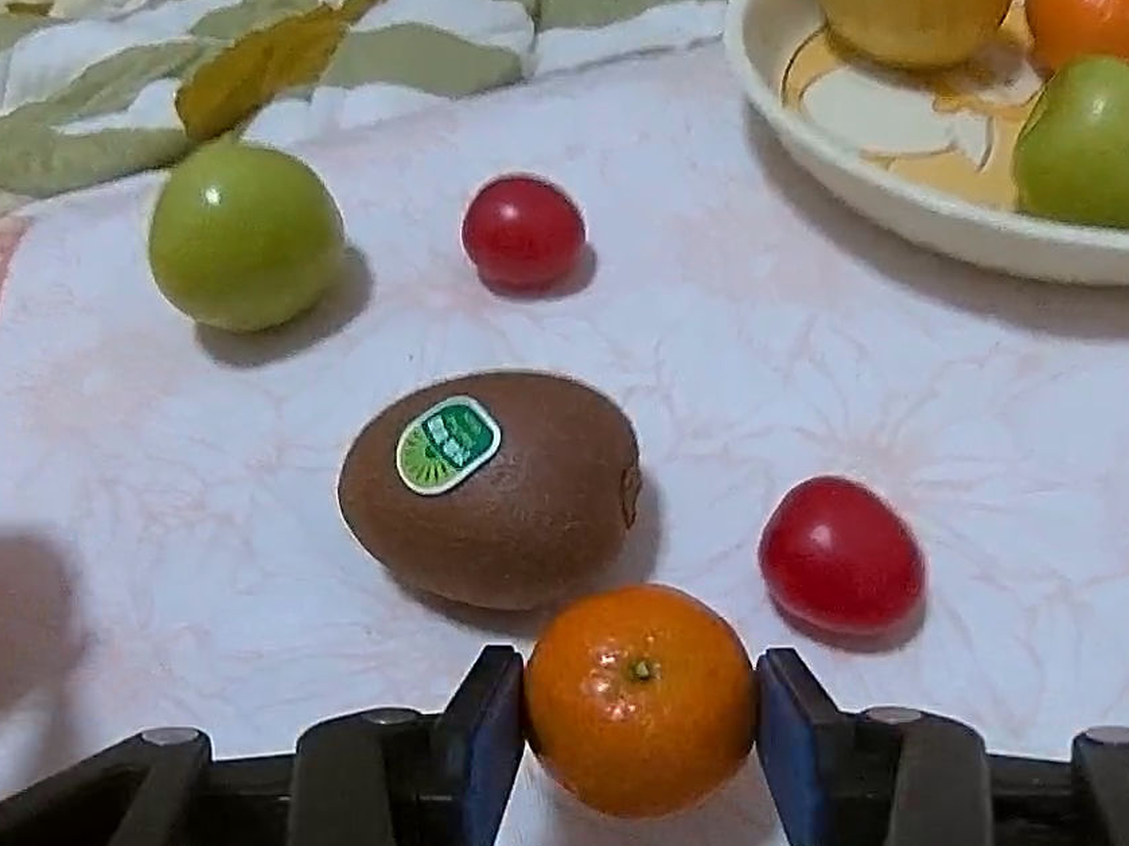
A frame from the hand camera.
Which piece, left or right, would the green apple land in if the picture were sliced top to bottom at a point between the small mandarin at (638, 696) and the green apple?
Answer: Left.
For someone facing the camera, would it be right to tell them the brown kiwi is on their right compared to the green apple?
Answer: No.
If a spotlight crossed the photo starting at the right edge, would it light the cream oval bowl at (1091, 254) before or after lighting the centre?
Answer: Before.
If the camera faces along -z, as in OpenGL, which would have the smaller z coordinate, the small mandarin at (638, 696) or the brown kiwi?
Answer: The brown kiwi.
